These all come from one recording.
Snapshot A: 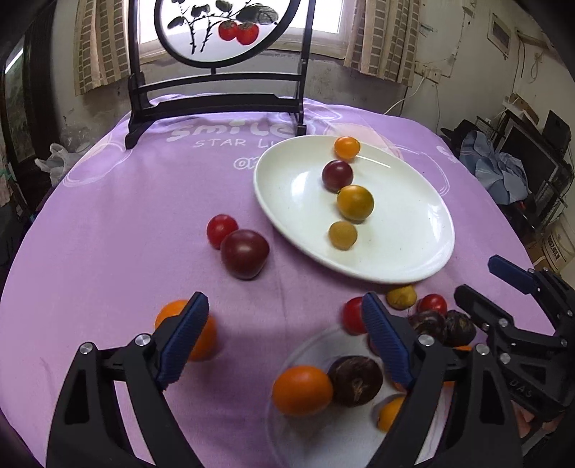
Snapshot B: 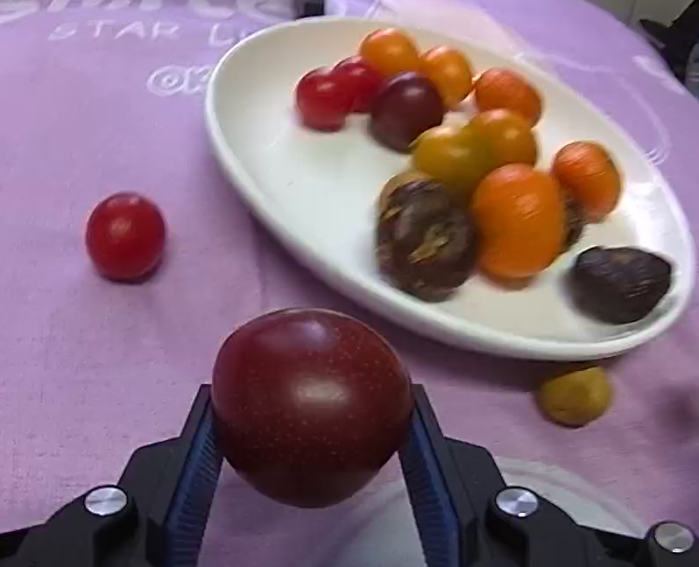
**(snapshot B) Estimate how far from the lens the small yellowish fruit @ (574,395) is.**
Somewhere near 18.2 centimeters.

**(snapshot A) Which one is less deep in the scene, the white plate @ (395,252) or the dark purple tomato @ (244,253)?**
Looks like the dark purple tomato.

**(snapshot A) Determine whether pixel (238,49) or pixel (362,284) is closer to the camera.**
Pixel (362,284) is nearer the lens.

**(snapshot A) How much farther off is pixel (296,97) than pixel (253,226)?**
Depth difference is 14.1 centimeters.

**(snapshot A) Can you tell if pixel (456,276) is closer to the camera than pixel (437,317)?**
no

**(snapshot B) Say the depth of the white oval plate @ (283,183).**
The depth is 22.9 centimeters.

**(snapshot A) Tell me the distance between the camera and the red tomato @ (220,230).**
It's about 19.6 centimeters away.

